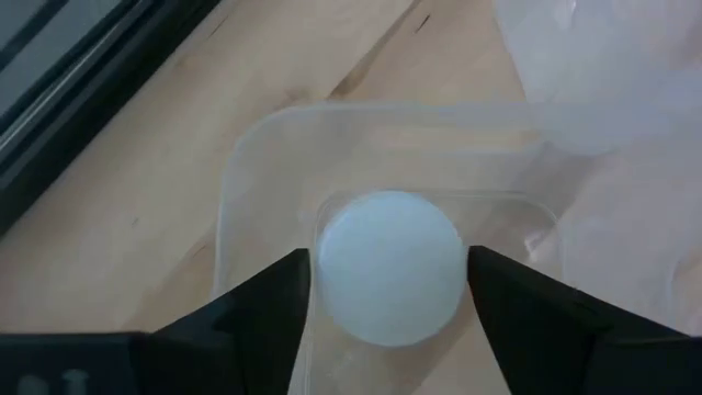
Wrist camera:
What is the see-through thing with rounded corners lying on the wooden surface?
It looks like a clear plastic container.
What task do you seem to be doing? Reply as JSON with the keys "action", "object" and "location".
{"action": "picking up or placing", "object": "round white object", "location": "clear plastic container"}
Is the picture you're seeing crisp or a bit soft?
It's a bit soft, with slightly blurry detail.
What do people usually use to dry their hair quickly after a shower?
A hair dryer
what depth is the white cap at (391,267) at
103 mm.
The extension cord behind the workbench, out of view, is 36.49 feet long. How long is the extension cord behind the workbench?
36.49 feet
